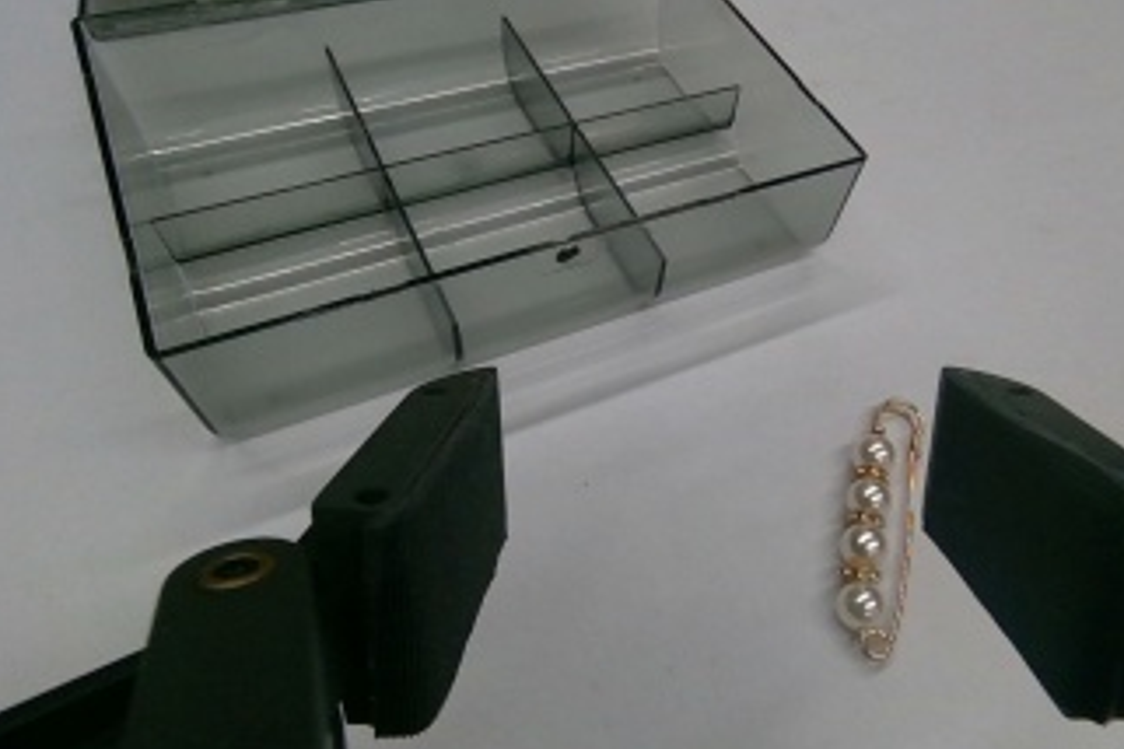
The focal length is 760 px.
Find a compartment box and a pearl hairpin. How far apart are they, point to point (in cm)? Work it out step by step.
Compartment box: at (428, 176), depth ≈ 22.7 cm
Pearl hairpin: at (863, 607), depth ≈ 18.2 cm
Gap in the image plane ≈ 16.7 cm
Depth gap = 22.7 - 18.2 = 4.5 cm
Straight-line distance = √(gap in the image plane² + depth gap²) = √(16.7² + 4.5²) = 17.3 cm
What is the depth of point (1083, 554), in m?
0.080
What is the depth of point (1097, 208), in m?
0.279
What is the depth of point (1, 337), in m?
0.201
